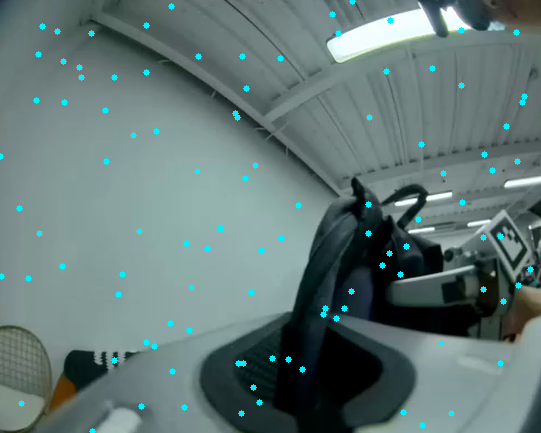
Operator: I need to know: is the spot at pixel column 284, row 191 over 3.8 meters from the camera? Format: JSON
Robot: {"estimate": false}
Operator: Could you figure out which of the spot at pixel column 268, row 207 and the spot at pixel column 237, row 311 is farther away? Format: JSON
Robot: {"estimate": "spot at pixel column 268, row 207"}
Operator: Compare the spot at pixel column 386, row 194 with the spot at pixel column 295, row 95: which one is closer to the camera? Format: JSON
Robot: {"estimate": "spot at pixel column 295, row 95"}
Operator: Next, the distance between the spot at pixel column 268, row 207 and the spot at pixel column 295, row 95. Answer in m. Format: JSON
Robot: {"estimate_m": 1.23}
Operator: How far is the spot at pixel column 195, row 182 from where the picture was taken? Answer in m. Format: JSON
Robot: {"estimate_m": 1.37}
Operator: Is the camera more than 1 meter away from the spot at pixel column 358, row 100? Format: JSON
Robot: {"estimate": true}
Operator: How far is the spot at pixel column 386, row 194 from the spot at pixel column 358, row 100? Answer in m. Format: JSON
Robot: {"estimate_m": 2.66}
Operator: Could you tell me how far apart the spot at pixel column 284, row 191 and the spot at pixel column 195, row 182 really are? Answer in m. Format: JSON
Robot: {"estimate_m": 1.17}
